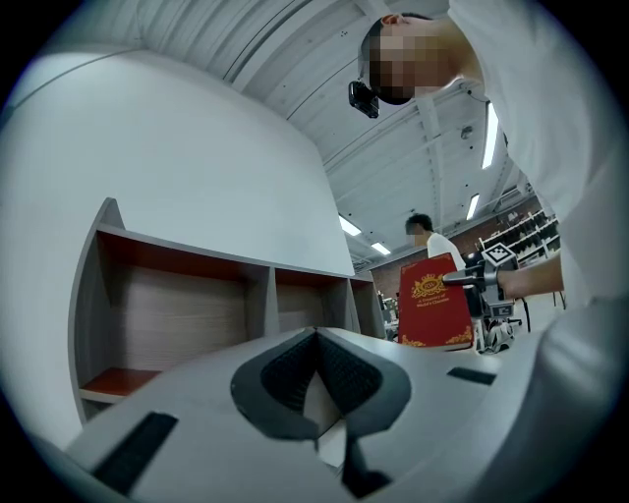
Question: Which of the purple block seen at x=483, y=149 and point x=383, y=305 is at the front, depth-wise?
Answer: This image doesn't seem to have a purple block in it.

Question: How far is point x=300, y=294 located from point x=403, y=218? A rough figure will do.
Answer: 12 ft

Question: Locate a book with one point.
Answer: x=431, y=299

